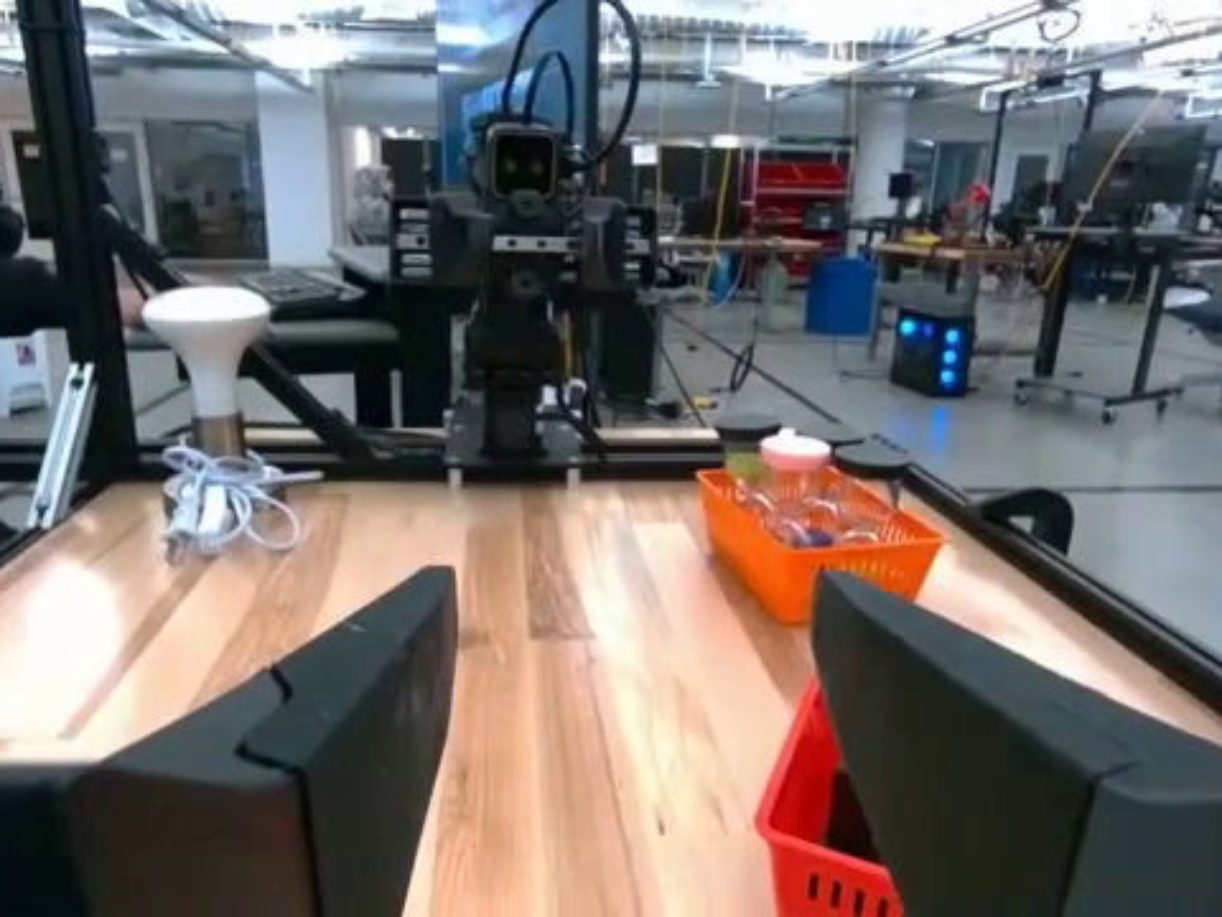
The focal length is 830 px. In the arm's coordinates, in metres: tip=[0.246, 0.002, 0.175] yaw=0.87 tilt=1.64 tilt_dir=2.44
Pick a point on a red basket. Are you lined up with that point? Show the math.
Red basket: at (821, 880)
Going straight down, the gripper lands: below the picture
Offset right in the picture ≈ 0.076 m
Offset up in the picture ≈ 0.114 m
Picture right, in the arm's axes = (cos(yaw), sin(yaw)) = (cos(0.87), sin(0.87)) = (0.645, 0.764)
Picture up, in the arm's axes = (-sin(yaw), cos(yaw)) = (-0.764, 0.645)
Move = offset right · picture right + offset up · picture up = 0.076 · (0.645, 0.764) + 0.114 · (-0.764, 0.645) = (-0.038, 0.132) m
Target = tip + move = (0.246, 0.002) + (-0.038, 0.132) = (0.208, 0.134) m
Distance to move = √((-0.038)² + 0.132²) = 0.137 m
Lined up (within 0.02 m)? 0.137 ≥ 0.02, so no
